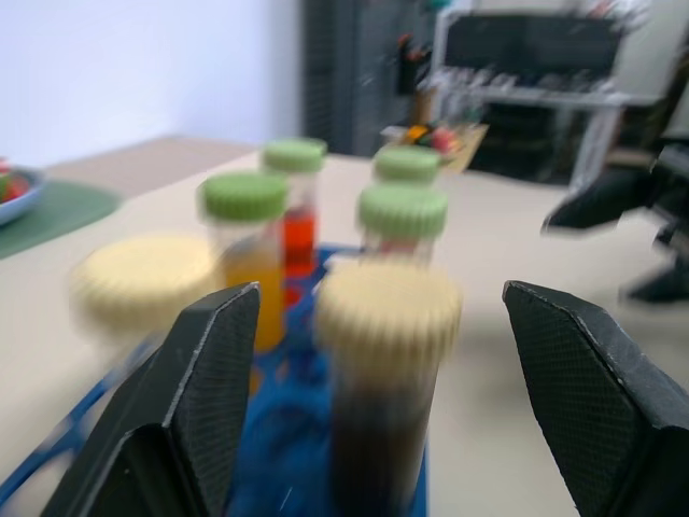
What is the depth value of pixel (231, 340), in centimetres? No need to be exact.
The camera is 8 cm from pixel (231, 340).
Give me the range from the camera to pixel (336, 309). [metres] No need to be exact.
Roughly 0.11 m.
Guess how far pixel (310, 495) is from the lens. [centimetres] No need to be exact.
Close to 15 cm.
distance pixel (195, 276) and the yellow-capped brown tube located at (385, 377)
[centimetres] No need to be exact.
Around 6 cm, point to point.
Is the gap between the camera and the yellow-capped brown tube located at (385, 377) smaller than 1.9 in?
no
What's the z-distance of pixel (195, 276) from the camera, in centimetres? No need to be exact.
12 cm, roughly.
